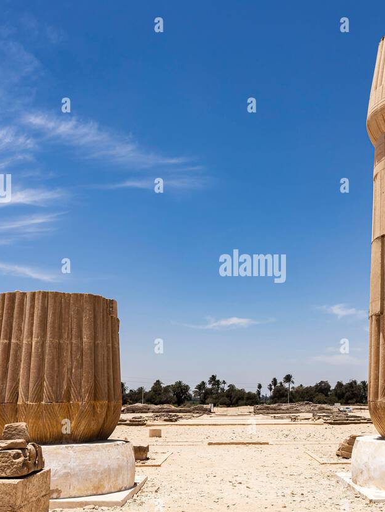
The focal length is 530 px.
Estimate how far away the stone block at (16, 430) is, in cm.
609.4
